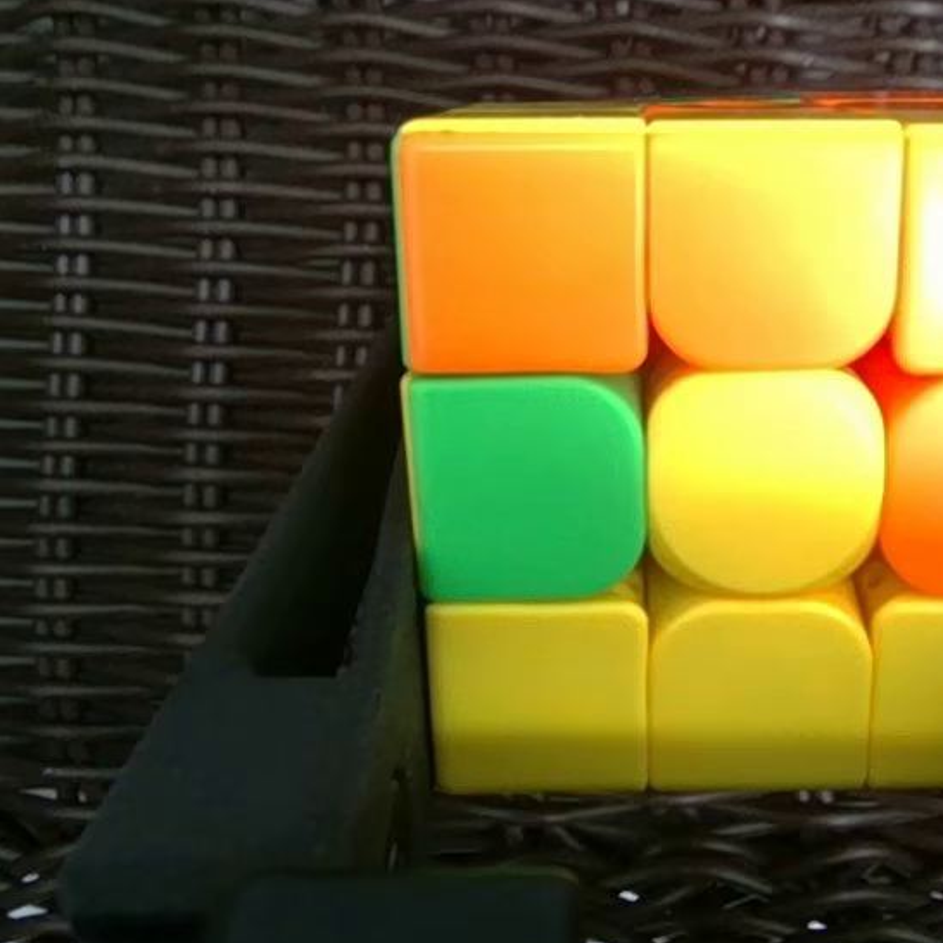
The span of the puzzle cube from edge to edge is 0.02 m.
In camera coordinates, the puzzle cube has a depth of 0.09 m.
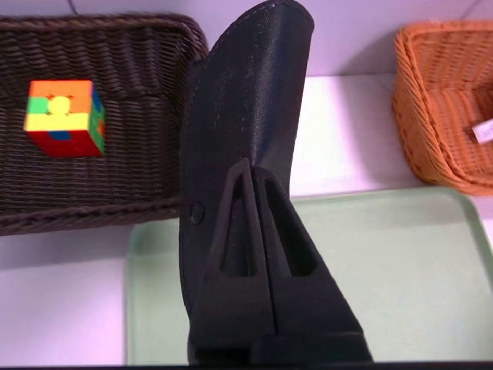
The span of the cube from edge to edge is 0.07 m.
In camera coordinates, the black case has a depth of 0.12 m.
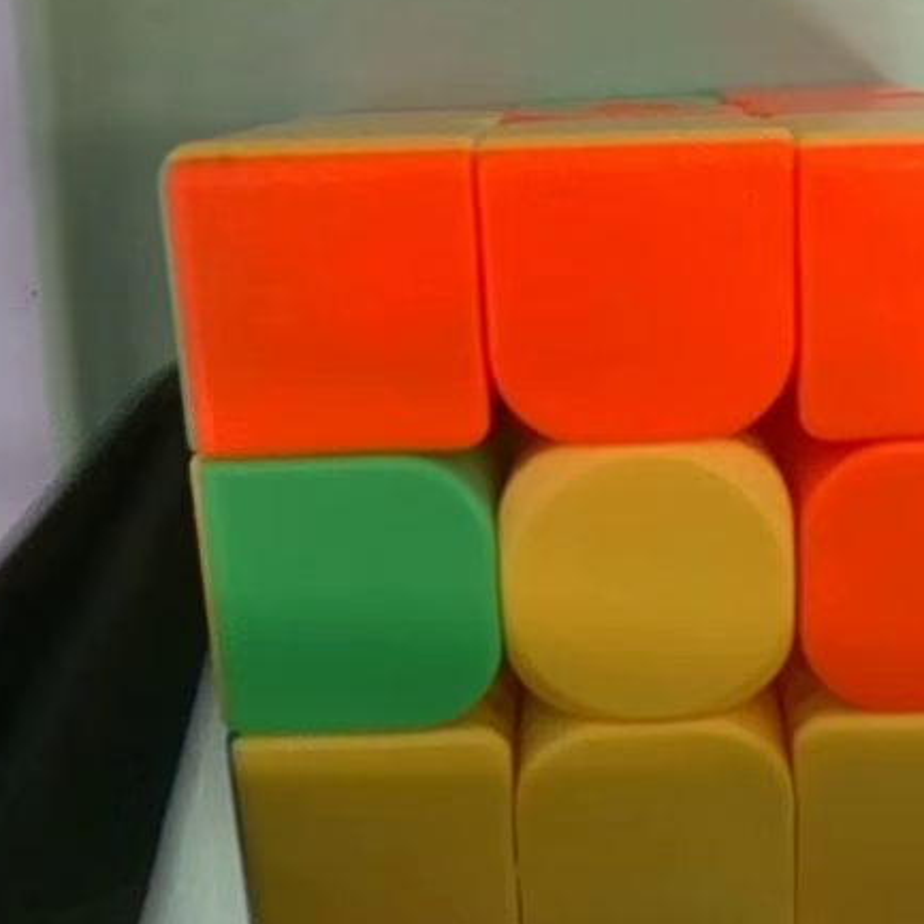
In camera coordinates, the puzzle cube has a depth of 0.09 m.
